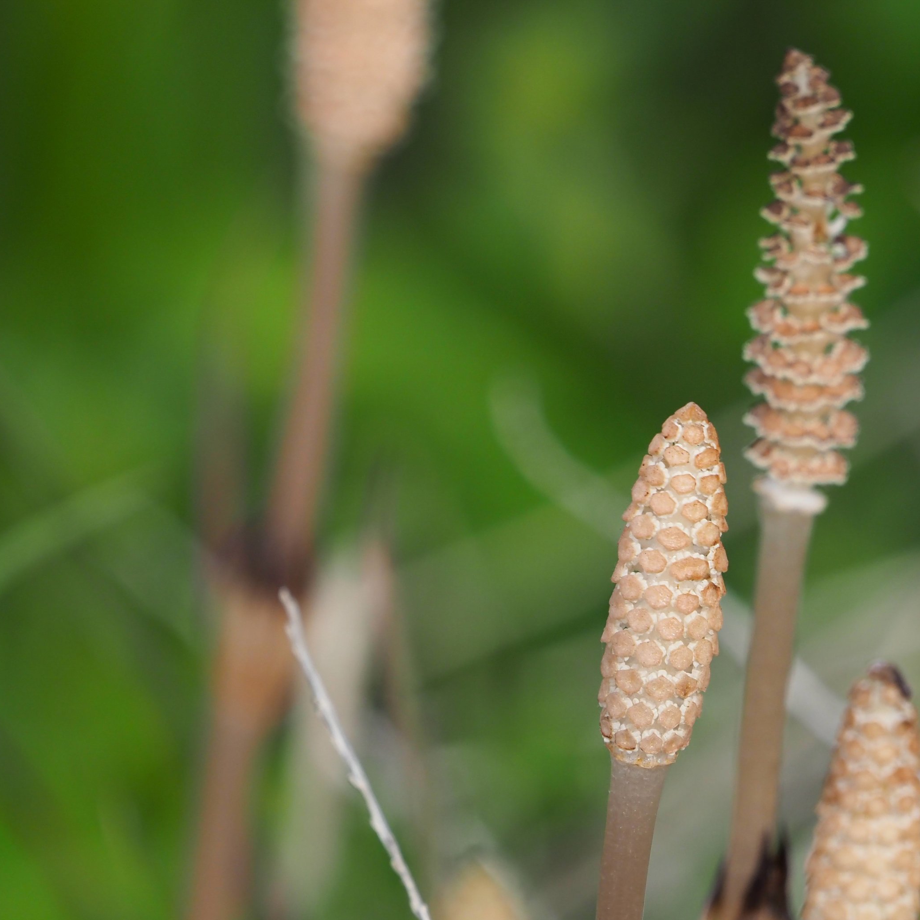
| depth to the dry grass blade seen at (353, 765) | 0.17 metres. |
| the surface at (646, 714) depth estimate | 0.15 metres. |
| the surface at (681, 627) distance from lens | 0.15 metres. |
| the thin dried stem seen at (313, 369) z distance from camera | 0.21 metres. |
